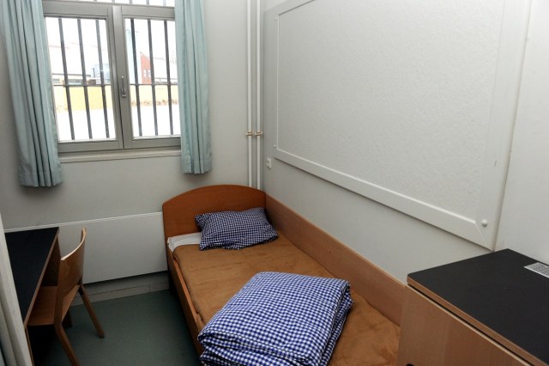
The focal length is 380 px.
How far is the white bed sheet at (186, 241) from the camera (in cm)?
285.4
